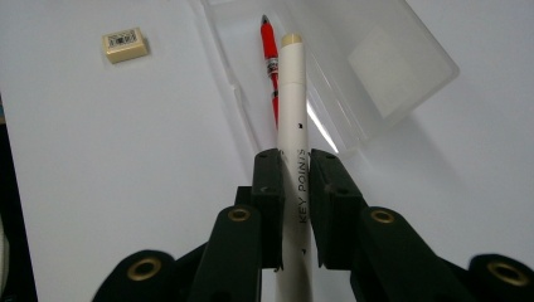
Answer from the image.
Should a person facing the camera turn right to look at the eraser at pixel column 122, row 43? yes
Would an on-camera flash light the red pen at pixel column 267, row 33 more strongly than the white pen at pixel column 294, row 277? no
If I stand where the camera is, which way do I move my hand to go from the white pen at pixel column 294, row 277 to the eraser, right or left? left
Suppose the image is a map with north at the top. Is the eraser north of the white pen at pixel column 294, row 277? yes
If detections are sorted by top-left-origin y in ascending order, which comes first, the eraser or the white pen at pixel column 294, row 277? the eraser
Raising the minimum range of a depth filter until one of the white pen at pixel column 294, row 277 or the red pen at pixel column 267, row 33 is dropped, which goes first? the white pen
